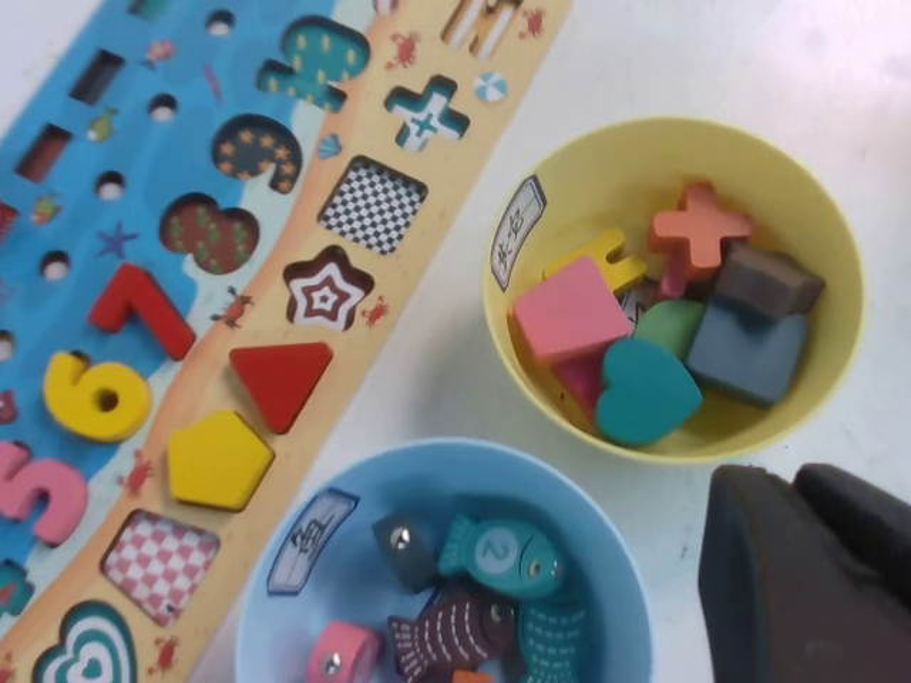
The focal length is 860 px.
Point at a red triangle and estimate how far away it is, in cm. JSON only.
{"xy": [279, 383], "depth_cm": 31.0}
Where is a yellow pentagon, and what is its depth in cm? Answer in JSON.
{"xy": [217, 460], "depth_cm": 29.9}
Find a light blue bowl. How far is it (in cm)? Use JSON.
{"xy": [356, 475], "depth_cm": 25.8}
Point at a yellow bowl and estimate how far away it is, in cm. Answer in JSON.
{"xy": [819, 214], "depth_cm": 27.4}
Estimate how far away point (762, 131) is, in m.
0.338
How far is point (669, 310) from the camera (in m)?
0.298
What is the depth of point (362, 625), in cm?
28.6
